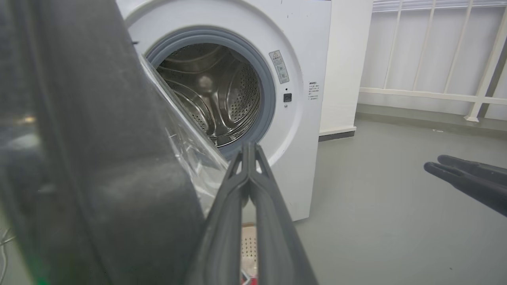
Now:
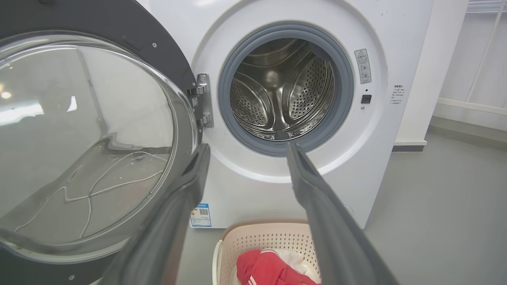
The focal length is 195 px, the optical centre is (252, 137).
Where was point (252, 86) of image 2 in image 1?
[186, 94]
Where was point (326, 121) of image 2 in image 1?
[257, 122]
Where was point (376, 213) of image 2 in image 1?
[319, 200]
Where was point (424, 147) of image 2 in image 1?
[354, 132]
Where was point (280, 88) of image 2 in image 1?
[215, 93]
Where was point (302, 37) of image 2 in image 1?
[216, 42]
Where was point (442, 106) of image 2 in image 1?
[366, 94]
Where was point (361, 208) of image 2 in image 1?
[300, 200]
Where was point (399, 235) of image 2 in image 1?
[339, 216]
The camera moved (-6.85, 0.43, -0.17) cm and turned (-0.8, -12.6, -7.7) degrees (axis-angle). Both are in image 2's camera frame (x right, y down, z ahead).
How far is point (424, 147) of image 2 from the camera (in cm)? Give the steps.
In image 1: (354, 132)
Lens distortion: too large to triangulate
Depth ~ 120.9 cm
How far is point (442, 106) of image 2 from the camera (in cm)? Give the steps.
In image 1: (366, 94)
Lens distortion: too large to triangulate
Depth ~ 145.4 cm
